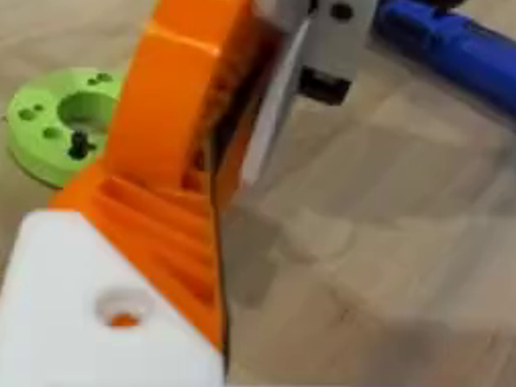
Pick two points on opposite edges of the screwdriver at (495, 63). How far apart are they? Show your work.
Physical size ≈ 4.3 cm
Edges: (480, 95), (507, 40)
Size in pixels = √((507 − 480)² + (95 − 40)²) = 61 px
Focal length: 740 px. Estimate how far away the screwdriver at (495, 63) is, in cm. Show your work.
Distance = focal length × physical size / size in pixels = 740 × 4.3 / 61 = 52.2 cm
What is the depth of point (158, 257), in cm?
12.6
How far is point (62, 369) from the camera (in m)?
0.103
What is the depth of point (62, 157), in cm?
37.4
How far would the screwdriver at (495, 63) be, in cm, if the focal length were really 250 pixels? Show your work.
Distance = focal length × physical size / size in pixels = 250 × 4.3 / 61 = 17.6 cm
